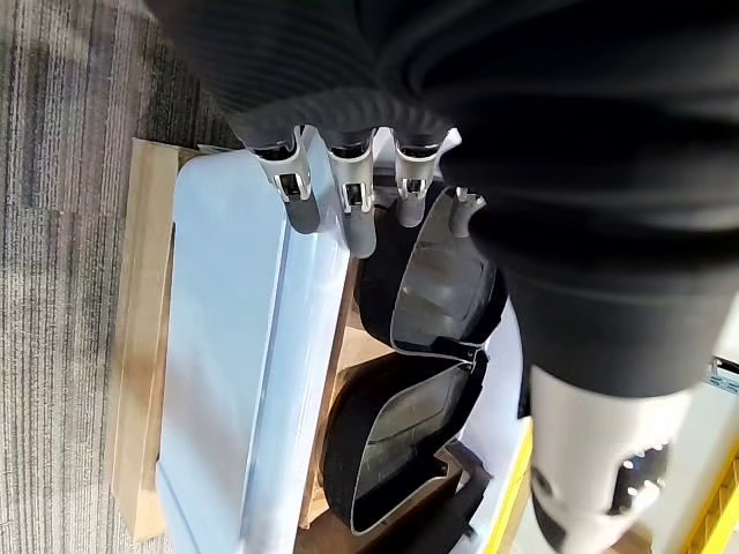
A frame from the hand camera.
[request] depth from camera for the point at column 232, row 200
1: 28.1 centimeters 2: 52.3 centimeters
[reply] 1: 28.1 centimeters
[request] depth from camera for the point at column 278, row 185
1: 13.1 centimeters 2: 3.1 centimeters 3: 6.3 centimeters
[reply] 1: 13.1 centimeters
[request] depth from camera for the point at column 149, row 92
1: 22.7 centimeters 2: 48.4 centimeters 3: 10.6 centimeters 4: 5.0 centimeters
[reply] 2: 48.4 centimeters
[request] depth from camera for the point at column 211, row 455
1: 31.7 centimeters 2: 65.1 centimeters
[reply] 1: 31.7 centimeters
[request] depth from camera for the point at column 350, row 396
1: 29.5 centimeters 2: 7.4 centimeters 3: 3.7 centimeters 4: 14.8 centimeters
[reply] 1: 29.5 centimeters
